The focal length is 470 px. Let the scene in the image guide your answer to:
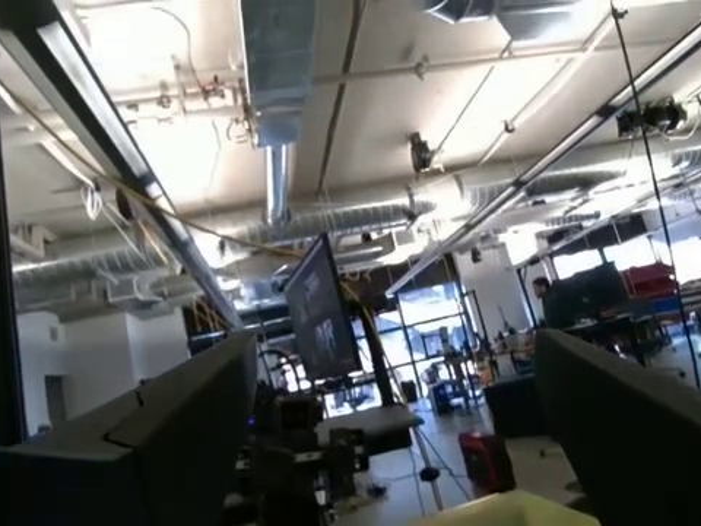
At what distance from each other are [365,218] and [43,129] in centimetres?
283.6

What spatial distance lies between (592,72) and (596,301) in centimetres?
196.8

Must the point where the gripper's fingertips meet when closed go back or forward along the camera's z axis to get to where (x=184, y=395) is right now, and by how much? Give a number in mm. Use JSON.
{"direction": "back", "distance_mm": 36}

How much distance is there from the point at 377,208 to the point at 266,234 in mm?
1121

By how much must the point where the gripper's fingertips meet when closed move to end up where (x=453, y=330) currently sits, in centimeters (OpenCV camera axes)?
(116.4, 75.6, 528.6)

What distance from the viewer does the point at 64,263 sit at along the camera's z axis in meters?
4.443

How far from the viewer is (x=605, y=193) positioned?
5458 mm

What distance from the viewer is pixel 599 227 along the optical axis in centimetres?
544.6

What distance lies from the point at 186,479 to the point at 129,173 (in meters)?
2.528

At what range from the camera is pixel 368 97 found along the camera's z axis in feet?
11.273

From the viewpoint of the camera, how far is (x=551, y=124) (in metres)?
4.366

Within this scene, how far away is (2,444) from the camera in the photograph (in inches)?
26.47

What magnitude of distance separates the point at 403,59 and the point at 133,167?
189.1cm

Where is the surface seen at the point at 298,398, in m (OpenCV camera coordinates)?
(-0.072, 0.188, 0.659)

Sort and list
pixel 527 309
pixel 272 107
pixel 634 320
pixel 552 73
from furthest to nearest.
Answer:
pixel 527 309 > pixel 634 320 > pixel 552 73 > pixel 272 107

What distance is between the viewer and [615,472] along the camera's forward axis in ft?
0.259

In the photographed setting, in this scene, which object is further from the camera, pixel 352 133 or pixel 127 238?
pixel 127 238

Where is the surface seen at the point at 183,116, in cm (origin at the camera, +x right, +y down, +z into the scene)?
(-105.9, -93.0, 301.3)

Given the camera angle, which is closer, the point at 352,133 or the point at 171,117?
the point at 171,117

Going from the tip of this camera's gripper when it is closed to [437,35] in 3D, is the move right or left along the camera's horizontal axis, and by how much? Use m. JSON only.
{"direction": "right", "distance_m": 0.548}

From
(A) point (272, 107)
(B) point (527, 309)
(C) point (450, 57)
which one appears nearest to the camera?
(A) point (272, 107)

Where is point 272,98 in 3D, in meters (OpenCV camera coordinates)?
(-0.431, -0.908, 2.626)

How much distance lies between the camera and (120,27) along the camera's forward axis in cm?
245.8

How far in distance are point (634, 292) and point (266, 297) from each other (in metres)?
3.877

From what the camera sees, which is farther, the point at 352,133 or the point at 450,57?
the point at 352,133

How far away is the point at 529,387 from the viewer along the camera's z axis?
4535 millimetres

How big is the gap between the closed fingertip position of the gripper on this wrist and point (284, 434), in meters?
0.574
